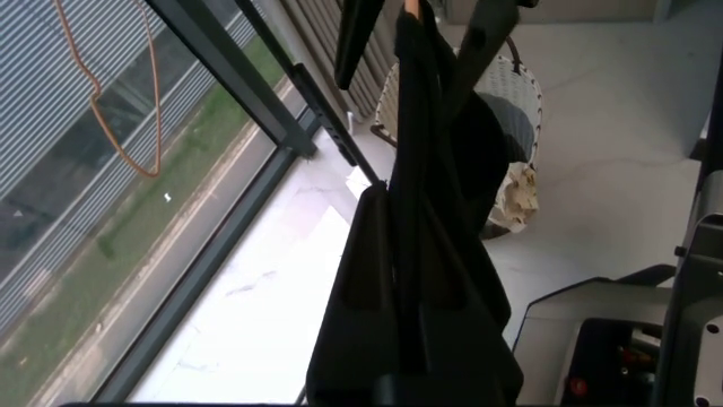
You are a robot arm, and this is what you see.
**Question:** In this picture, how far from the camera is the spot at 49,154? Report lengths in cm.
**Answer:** 100

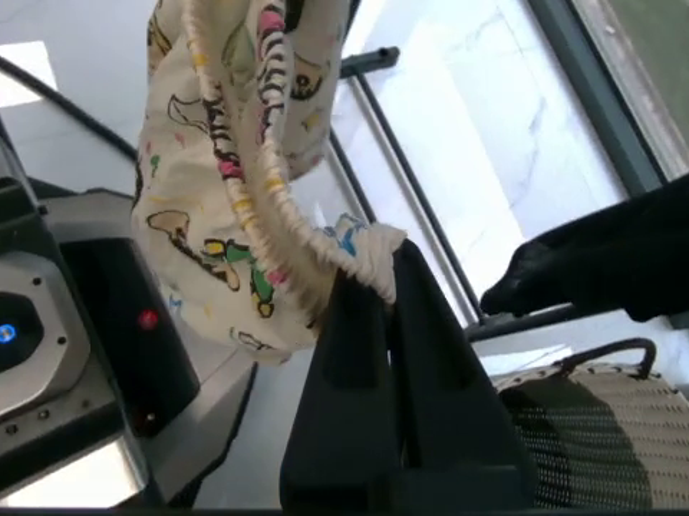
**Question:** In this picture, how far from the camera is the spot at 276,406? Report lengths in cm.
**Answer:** 91

